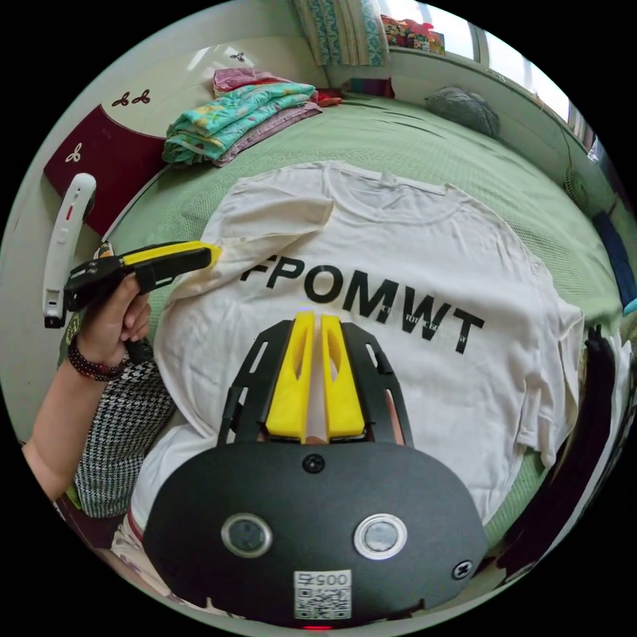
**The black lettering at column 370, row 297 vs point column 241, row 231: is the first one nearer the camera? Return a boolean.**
True

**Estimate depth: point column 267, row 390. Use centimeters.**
I'd say 7.1 cm.

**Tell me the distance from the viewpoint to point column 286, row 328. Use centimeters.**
Maybe 10.4 cm.

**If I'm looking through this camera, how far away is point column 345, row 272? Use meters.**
0.178 m or so.

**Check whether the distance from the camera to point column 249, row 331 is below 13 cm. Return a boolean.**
False

